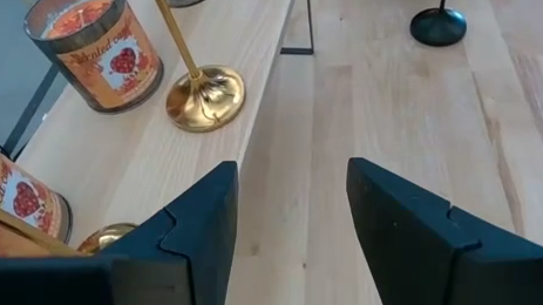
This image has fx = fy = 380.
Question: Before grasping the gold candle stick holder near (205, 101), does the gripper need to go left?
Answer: Yes.

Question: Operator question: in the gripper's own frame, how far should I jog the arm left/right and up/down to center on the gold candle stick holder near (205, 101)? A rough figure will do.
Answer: Left: 5cm, down: 4cm.

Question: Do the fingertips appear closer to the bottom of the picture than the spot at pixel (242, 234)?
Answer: No.

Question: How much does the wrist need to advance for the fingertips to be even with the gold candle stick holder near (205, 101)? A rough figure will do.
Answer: 18cm.

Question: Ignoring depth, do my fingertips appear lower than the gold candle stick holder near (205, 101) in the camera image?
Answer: Yes.

